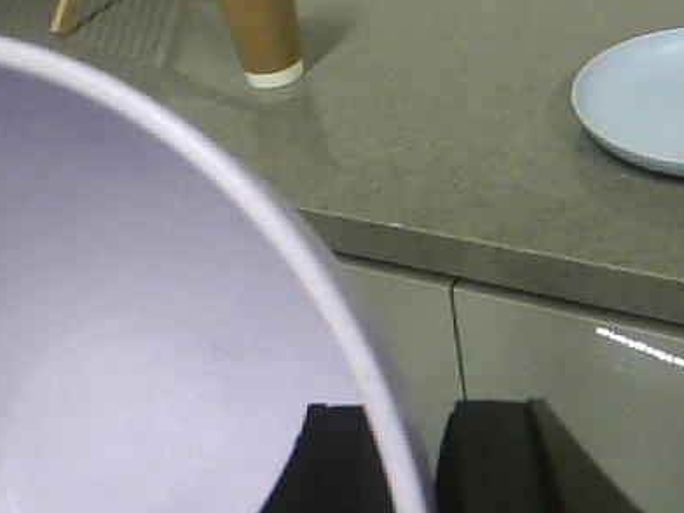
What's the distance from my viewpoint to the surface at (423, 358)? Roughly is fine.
Roughly 77 cm.
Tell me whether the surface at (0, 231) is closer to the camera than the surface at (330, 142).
Yes.
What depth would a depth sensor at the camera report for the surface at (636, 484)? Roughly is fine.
Roughly 72 cm.
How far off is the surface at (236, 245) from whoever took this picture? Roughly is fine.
Roughly 14 cm.
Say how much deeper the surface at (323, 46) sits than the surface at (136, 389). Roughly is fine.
Roughly 77 cm.
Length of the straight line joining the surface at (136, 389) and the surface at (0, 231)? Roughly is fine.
Roughly 4 cm.
